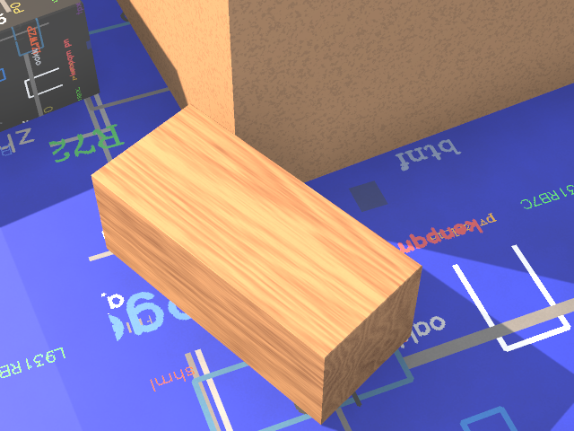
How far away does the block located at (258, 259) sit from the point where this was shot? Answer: ~41.1 cm.
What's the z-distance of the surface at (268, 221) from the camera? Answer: ~42.3 cm.
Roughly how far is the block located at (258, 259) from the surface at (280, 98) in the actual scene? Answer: ~7.8 cm.
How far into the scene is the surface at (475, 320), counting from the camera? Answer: ~45.3 cm.
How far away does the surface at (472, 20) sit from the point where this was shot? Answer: ~47.2 cm.
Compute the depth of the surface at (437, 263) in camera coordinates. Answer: ~47.2 cm.
